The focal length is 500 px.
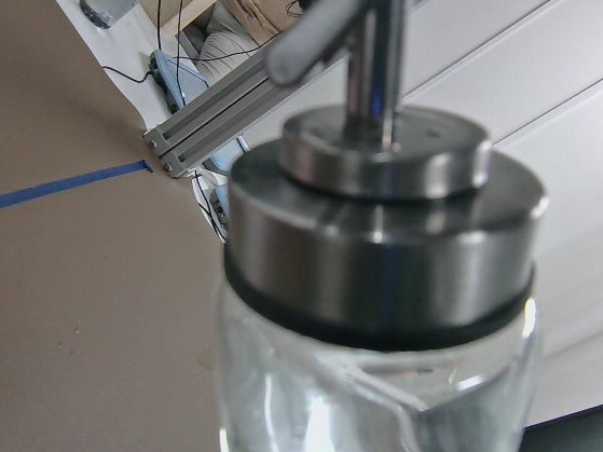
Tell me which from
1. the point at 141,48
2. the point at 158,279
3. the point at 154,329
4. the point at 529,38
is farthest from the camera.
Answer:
the point at 529,38

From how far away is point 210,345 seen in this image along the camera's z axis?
506 millimetres

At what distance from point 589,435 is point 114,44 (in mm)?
1035

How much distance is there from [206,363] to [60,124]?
272mm

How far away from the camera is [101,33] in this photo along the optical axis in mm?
925

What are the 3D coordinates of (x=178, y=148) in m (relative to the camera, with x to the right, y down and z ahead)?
(-0.147, -0.093, 0.598)

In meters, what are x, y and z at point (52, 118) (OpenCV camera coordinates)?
(-0.239, -0.104, 0.480)

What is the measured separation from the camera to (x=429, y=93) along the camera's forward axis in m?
2.367

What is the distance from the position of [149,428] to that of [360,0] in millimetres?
337

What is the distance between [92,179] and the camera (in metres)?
0.482

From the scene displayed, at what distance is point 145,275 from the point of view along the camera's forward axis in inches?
18.66

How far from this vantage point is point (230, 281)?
1.084 feet

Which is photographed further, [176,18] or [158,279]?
[176,18]

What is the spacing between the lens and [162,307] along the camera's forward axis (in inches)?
18.53

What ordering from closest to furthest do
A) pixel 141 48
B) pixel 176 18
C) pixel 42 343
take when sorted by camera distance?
1. pixel 42 343
2. pixel 141 48
3. pixel 176 18

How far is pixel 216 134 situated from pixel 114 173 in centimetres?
12.7

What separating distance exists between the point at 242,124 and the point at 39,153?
0.726 feet

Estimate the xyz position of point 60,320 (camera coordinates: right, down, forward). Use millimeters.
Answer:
(-174, 69, 362)

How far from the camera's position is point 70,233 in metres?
0.418

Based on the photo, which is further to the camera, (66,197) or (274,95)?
(274,95)

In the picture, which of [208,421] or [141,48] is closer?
[208,421]

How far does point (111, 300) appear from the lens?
0.417m

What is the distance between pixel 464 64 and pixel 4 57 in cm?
218.6
